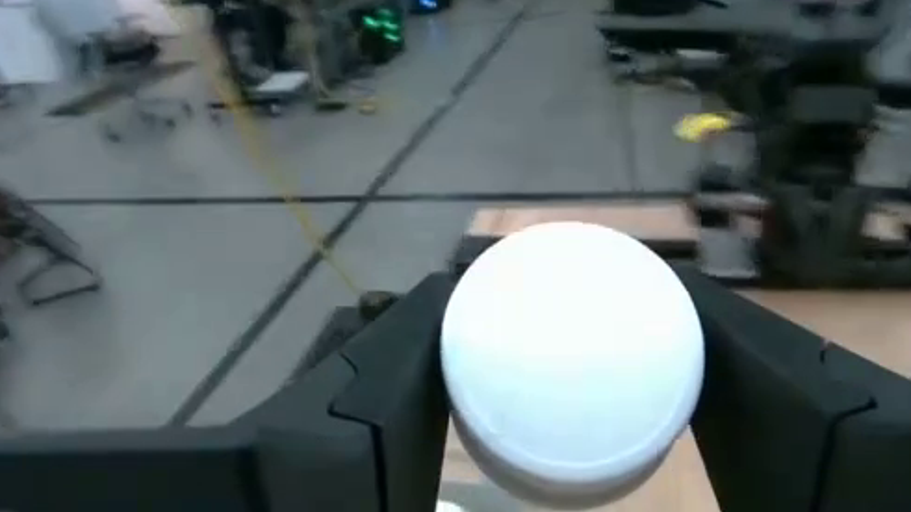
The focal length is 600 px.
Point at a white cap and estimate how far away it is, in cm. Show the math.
Pixel: (570, 334)
Edge pixels: (442, 365), (702, 365)
Size in the image = 702 − 442 = 260 px
Physical size ≈ 3.6 cm
Depth = focal length × physical size ÷ size in the image = 600 × 3.6 ÷ 260 = 8.3 cm
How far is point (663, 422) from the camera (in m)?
0.08
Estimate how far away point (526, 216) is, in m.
0.84
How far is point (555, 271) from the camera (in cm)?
9.1
